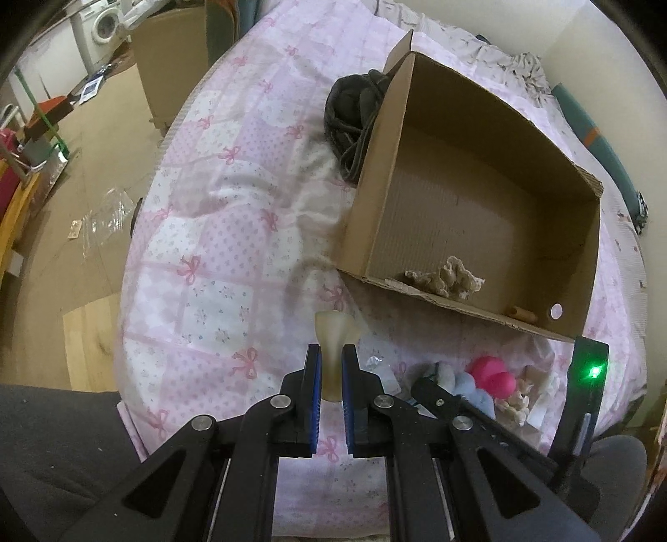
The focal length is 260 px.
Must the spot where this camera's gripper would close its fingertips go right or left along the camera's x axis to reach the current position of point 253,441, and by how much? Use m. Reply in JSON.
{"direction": "left", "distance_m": 0.018}

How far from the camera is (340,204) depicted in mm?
245

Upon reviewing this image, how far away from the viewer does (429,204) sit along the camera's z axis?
24.4 cm

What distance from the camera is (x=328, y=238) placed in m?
0.232

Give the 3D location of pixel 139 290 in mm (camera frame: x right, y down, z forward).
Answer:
(-166, 6, 179)

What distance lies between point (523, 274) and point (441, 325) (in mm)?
160

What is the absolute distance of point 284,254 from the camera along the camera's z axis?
211 millimetres

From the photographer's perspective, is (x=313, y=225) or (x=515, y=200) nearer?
(x=313, y=225)

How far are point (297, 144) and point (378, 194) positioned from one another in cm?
16.6

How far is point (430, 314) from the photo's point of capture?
228 millimetres

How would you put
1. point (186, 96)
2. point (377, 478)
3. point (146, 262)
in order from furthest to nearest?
point (186, 96), point (146, 262), point (377, 478)

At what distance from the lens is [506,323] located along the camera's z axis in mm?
161

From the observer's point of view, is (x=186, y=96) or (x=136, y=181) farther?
(x=136, y=181)

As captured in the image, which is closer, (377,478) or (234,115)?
(377,478)

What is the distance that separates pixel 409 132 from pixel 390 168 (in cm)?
14.9

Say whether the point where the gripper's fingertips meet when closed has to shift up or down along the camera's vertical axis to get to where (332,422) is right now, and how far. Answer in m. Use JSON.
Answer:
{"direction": "down", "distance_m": 0.074}

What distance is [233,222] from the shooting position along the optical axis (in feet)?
0.685

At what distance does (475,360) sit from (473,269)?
9.9 cm

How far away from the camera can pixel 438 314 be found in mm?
230

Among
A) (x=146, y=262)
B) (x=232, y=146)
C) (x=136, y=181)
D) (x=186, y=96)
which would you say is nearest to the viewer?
(x=146, y=262)

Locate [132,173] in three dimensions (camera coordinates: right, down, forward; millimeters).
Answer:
(-785, -436, 719)

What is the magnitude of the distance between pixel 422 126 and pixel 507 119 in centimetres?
9.7

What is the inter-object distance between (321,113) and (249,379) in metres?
0.315

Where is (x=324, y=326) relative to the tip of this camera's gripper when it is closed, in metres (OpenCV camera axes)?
(-0.003, -0.015, -0.013)

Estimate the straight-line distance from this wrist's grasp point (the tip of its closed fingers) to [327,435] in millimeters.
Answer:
94

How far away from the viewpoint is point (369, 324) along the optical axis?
0.214m

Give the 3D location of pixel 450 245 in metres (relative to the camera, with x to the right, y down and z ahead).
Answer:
(0.126, -0.040, 0.248)
